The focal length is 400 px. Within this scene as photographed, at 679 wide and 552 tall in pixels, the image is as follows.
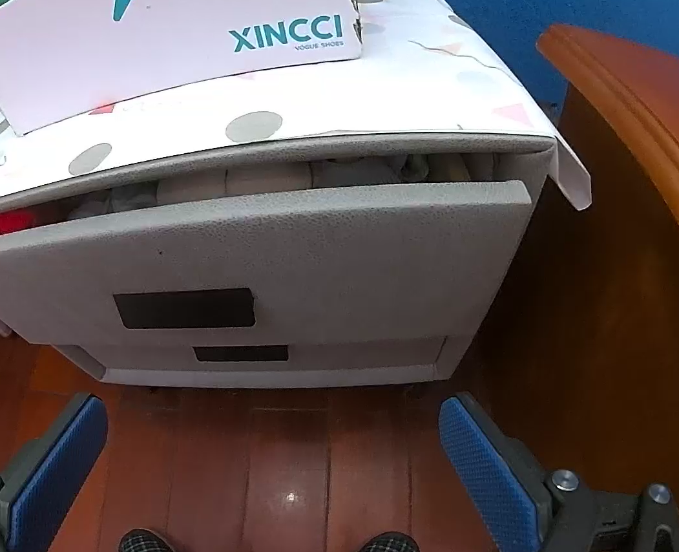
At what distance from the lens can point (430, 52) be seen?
25.4 cm

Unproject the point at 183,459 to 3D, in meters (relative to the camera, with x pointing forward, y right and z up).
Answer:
(0.531, -0.231, -0.283)

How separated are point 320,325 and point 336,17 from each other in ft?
0.72

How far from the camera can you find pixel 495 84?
0.23m

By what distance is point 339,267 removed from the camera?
0.24 metres

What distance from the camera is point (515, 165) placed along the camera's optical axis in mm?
225

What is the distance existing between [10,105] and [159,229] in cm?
20.2

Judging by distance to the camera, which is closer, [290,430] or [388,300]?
[388,300]

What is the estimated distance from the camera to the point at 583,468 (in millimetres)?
292

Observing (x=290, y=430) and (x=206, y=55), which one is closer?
(x=206, y=55)

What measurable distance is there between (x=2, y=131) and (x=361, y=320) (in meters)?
0.38

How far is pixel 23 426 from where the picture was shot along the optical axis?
21.23 inches

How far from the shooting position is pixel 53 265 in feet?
0.72

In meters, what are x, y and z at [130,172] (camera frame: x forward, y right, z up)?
(0.199, -0.117, 0.060)

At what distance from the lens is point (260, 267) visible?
9.26 inches

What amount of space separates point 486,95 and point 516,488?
222 mm

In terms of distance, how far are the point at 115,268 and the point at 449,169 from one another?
0.24 m

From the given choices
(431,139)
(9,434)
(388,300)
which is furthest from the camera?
(9,434)

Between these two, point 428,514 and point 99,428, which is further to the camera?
point 428,514

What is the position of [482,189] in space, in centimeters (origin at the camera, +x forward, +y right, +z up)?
(20.7, 8.0, 4.7)

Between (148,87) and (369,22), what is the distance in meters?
0.19

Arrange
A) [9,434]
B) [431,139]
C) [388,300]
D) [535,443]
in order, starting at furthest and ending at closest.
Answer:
[9,434]
[535,443]
[388,300]
[431,139]

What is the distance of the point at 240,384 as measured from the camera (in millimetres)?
477
